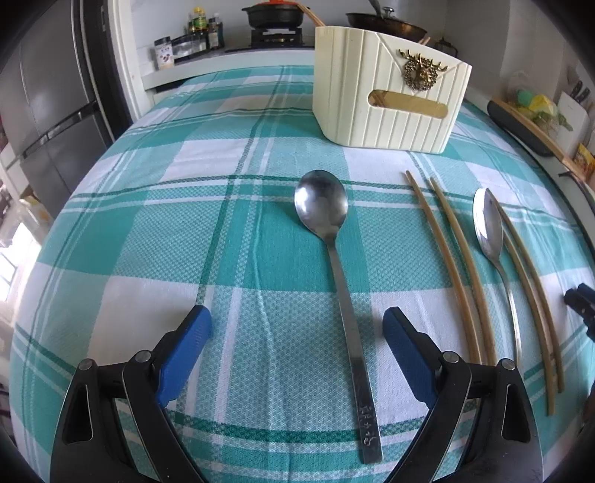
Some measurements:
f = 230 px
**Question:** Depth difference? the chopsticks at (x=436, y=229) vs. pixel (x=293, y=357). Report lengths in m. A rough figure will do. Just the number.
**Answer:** 0.04

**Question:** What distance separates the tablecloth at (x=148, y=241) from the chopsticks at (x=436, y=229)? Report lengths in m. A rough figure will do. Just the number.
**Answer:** 0.21

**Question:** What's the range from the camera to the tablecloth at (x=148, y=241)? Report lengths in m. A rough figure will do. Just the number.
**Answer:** 0.14

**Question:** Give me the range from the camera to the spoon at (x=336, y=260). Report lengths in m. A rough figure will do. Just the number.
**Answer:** 0.14

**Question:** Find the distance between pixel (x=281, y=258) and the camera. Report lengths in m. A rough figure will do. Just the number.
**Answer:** 0.14

